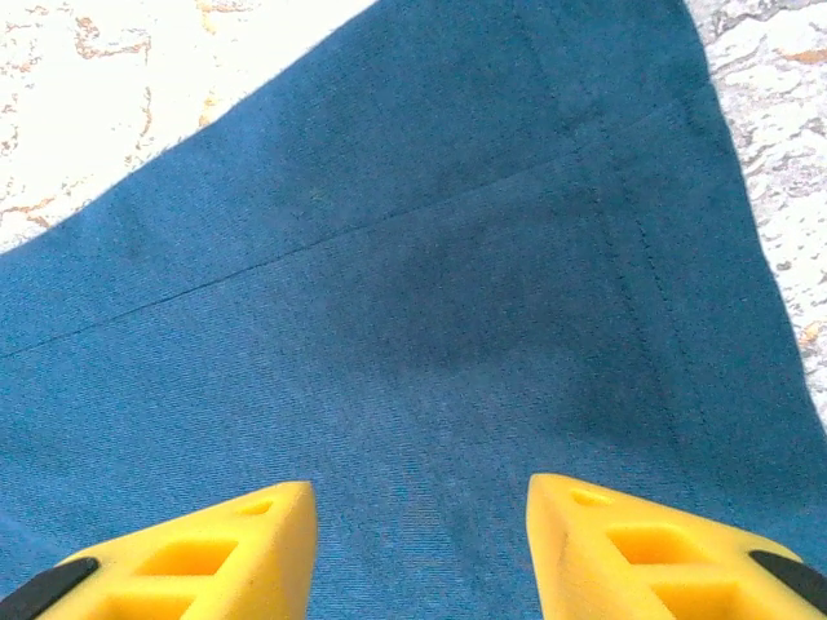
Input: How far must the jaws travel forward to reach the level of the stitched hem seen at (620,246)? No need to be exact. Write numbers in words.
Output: twenty-nine millimetres
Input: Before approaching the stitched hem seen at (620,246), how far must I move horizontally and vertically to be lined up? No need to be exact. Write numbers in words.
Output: forty-one millimetres to the right / forty millimetres up
